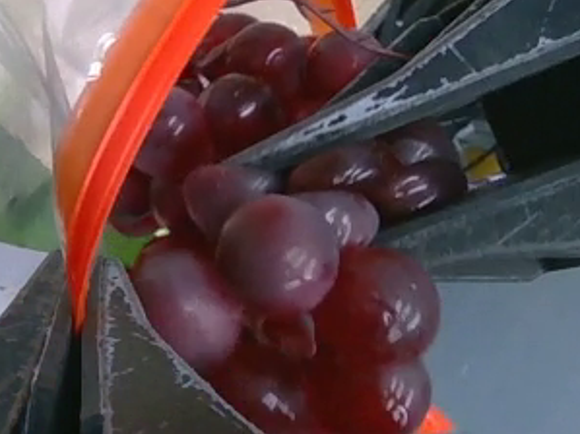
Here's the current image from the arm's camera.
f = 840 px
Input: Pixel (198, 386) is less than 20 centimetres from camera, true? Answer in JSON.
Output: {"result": true}
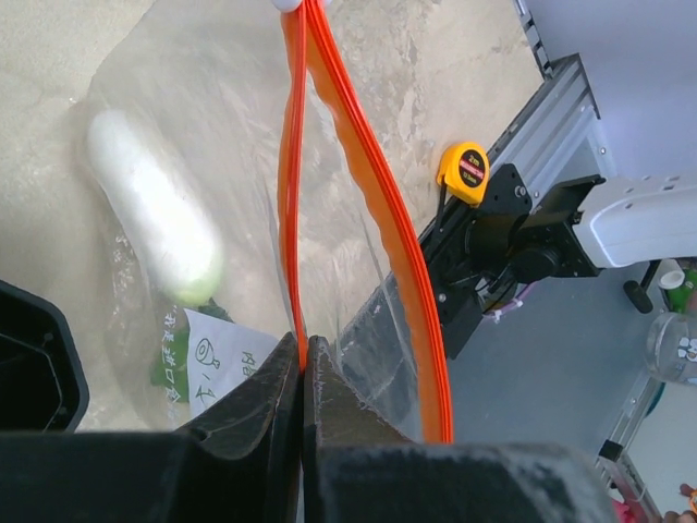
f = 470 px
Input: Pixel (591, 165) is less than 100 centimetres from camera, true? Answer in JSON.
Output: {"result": true}
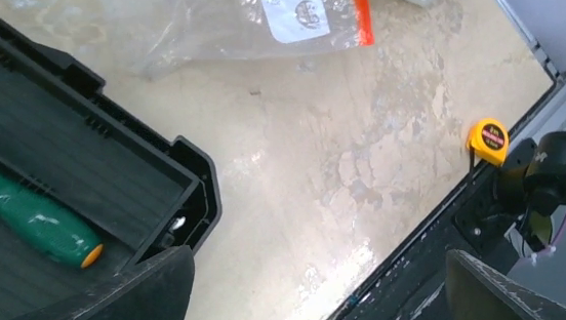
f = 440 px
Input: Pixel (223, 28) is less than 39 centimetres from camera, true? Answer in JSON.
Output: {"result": false}
